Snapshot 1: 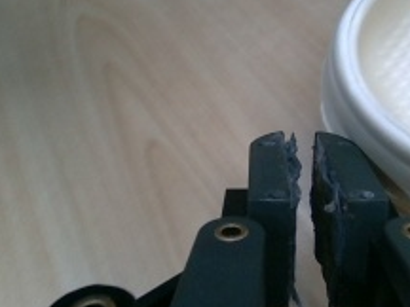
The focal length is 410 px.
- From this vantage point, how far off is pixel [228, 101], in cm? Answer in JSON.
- {"answer_cm": 16}
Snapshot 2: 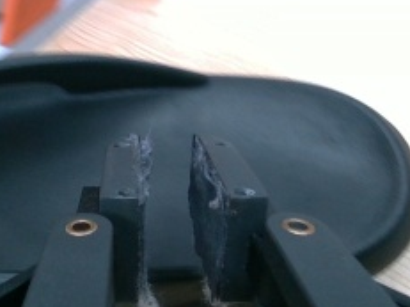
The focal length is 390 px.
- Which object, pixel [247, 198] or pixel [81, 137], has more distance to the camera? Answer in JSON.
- {"answer": "pixel [81, 137]"}
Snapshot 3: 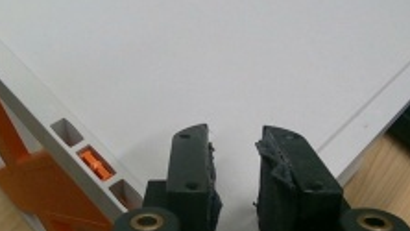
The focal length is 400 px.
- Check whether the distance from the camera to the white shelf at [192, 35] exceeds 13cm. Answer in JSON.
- {"answer": true}
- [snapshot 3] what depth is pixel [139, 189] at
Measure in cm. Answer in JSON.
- {"answer_cm": 9}
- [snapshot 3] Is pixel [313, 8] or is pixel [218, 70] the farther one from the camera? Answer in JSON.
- {"answer": "pixel [313, 8]"}
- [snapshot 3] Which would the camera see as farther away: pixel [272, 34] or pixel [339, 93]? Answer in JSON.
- {"answer": "pixel [272, 34]"}
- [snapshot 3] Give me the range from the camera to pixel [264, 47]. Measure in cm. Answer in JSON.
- {"answer_cm": 17}
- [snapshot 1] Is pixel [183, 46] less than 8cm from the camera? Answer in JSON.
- {"answer": false}
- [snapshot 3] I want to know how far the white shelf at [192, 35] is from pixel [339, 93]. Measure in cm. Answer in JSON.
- {"answer_cm": 6}
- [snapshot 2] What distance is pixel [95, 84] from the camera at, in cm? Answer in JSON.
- {"answer_cm": 14}
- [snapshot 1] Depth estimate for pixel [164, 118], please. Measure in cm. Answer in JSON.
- {"answer_cm": 16}
